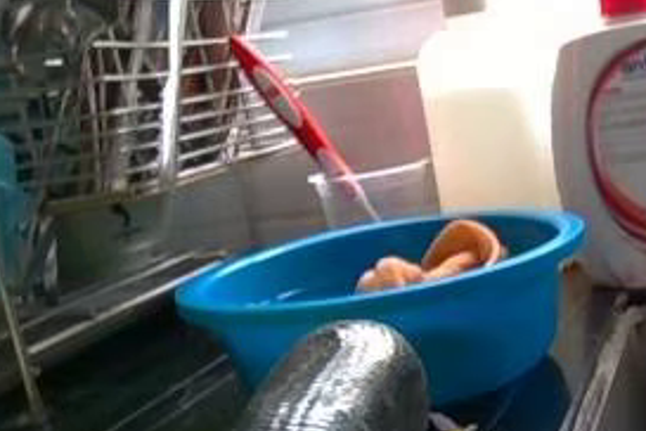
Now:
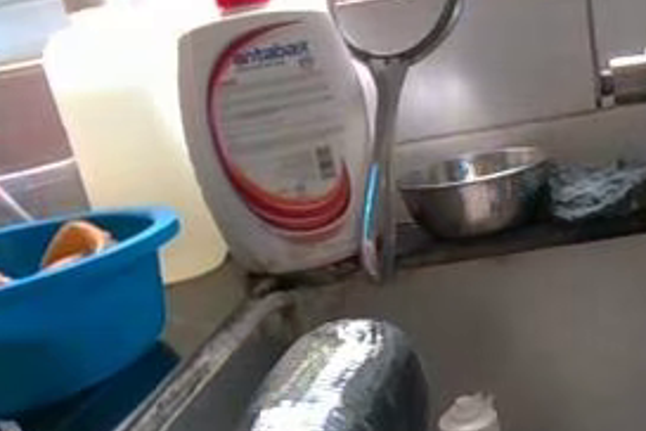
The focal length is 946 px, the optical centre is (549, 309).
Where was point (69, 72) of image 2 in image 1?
[442, 74]
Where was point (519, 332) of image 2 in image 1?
out of view
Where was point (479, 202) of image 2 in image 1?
out of view
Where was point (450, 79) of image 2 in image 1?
out of view
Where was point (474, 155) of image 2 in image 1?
out of view
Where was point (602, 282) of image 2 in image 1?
out of view
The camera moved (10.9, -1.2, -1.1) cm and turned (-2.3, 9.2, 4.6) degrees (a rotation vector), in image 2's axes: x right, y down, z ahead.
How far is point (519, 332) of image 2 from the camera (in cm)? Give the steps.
Same point in image 1: out of view, so can't triangulate
Depth by eye ≈ 52.2 cm
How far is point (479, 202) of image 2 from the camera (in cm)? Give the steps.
Same point in image 1: out of view, so can't triangulate
Depth by eye ≈ 49.9 cm
